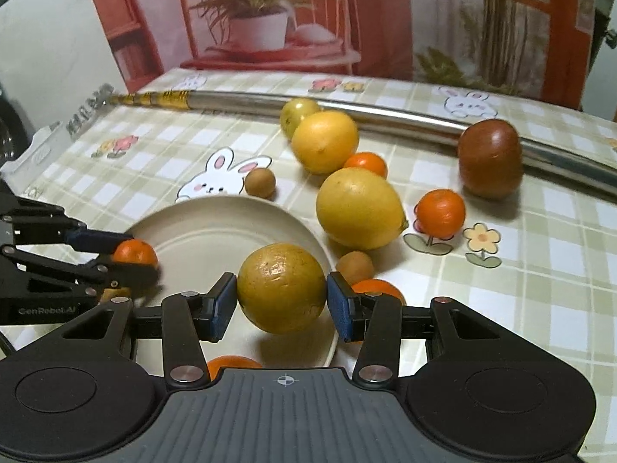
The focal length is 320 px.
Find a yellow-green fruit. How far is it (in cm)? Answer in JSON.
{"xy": [282, 287], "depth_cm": 12.9}
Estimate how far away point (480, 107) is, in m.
0.332
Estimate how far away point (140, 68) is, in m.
0.820
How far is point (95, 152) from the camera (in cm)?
42.7
